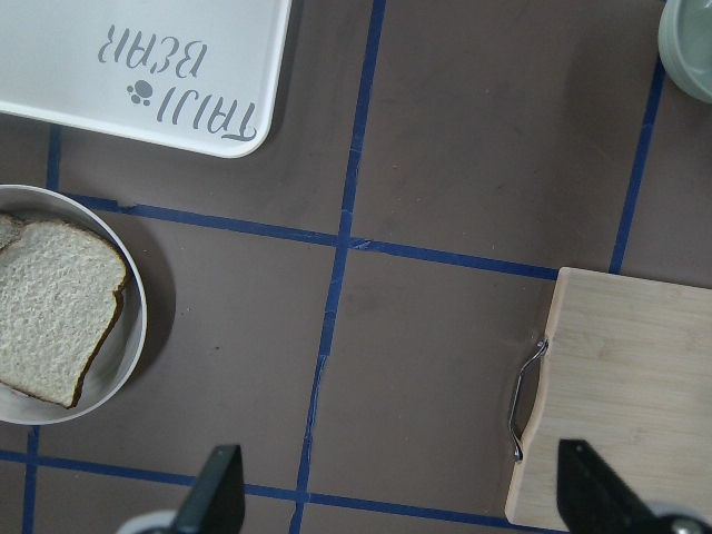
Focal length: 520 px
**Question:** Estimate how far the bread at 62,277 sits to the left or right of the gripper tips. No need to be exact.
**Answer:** Something like 0.25m to the left.

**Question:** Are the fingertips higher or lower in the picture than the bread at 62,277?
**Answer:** In the picture, the fingertips appear lower than the bread at 62,277.

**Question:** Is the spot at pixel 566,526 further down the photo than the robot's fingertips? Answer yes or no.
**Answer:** Yes.

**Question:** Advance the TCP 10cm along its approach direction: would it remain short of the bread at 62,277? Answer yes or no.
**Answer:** yes

